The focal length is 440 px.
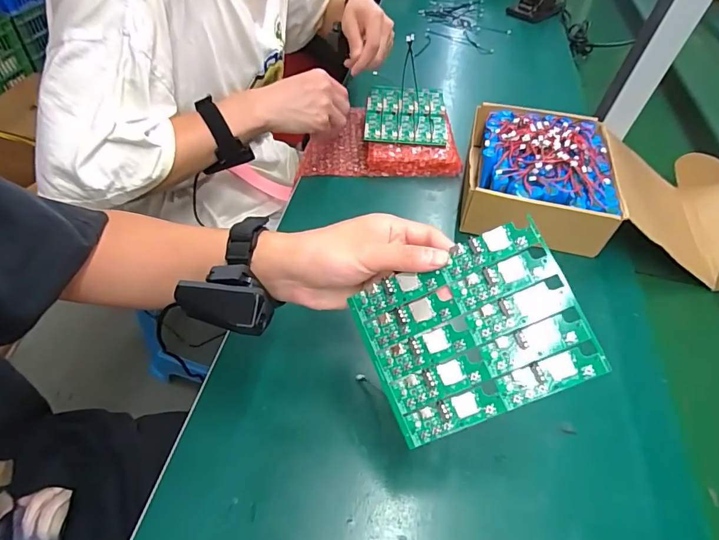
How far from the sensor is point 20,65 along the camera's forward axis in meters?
1.508

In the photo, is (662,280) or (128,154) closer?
(128,154)

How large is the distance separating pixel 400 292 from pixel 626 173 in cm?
49.8

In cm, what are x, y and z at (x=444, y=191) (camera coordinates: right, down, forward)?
(12.2, -11.1, 62.4)

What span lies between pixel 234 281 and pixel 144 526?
8.16 inches

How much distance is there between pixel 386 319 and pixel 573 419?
0.218 metres

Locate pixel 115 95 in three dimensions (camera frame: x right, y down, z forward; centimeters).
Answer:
(-25.1, -17.9, 45.0)

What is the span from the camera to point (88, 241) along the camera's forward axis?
1.172ft

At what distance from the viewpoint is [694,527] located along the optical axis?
355 millimetres

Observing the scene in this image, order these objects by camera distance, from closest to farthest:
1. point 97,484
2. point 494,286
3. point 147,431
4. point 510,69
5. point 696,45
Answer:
1. point 494,286
2. point 97,484
3. point 147,431
4. point 510,69
5. point 696,45

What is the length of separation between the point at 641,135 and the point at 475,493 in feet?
2.615

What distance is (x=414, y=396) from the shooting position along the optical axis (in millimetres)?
320

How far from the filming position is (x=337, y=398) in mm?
413

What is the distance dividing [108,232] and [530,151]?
0.476 meters

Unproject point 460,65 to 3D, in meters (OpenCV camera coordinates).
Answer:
(0.198, -0.402, 0.861)

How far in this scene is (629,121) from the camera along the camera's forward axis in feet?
1.999

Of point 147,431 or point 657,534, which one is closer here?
point 657,534

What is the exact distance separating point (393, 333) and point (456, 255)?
74 mm

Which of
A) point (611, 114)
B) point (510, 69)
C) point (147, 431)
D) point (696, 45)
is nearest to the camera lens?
point (147, 431)

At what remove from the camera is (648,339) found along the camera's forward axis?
0.472 m

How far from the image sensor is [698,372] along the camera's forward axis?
45.2 centimetres

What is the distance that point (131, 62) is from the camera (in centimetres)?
43.4

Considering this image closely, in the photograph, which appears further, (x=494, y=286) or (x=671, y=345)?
(x=671, y=345)
